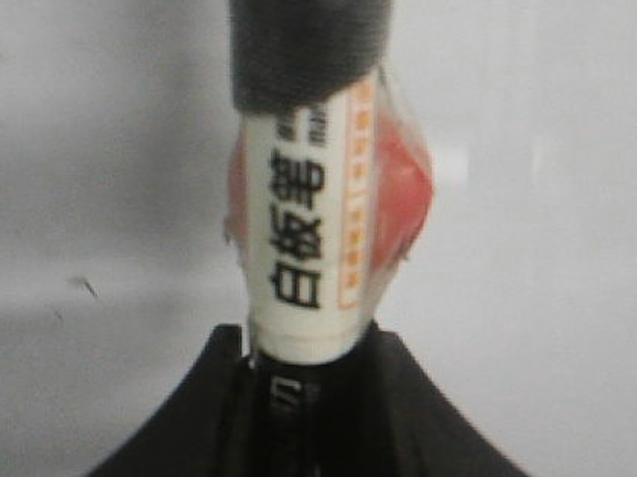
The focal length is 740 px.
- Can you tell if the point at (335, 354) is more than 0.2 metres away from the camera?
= no
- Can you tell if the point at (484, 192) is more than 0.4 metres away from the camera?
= no
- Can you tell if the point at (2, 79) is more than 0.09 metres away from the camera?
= yes
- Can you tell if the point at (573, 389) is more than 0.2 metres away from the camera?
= yes
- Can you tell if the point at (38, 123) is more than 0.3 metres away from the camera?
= no
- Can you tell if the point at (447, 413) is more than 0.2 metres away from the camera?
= no
